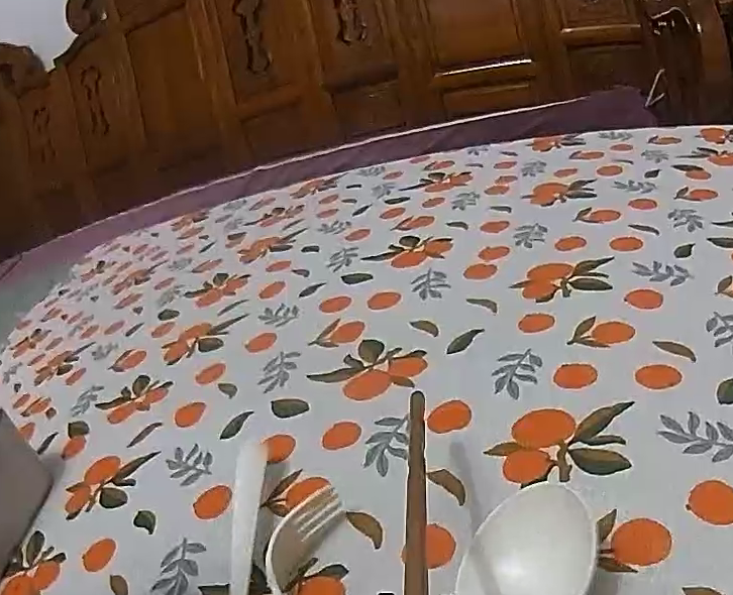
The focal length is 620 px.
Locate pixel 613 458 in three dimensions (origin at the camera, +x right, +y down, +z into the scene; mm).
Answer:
(97, 60, 225)

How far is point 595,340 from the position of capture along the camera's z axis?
0.29 m

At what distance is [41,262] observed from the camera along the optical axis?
1450 mm

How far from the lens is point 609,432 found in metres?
0.24

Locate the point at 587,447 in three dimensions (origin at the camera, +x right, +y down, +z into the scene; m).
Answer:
(0.089, 0.058, 0.234)

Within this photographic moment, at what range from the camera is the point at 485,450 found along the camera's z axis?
0.25 m

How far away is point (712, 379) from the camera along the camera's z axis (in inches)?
9.64

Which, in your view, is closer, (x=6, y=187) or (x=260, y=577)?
(x=260, y=577)

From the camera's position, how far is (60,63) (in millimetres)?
1483

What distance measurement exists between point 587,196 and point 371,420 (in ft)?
0.87

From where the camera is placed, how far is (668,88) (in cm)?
85.2

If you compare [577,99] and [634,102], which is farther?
[577,99]

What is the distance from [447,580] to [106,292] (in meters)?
0.52

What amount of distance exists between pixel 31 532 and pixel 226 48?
1.26 meters

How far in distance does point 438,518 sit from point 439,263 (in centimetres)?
21.6

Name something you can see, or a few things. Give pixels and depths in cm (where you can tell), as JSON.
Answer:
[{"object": "spoon", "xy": [236, 580], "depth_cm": 23.0}, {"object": "brown wooden chopstick", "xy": [414, 509]}]

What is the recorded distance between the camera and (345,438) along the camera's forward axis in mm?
286
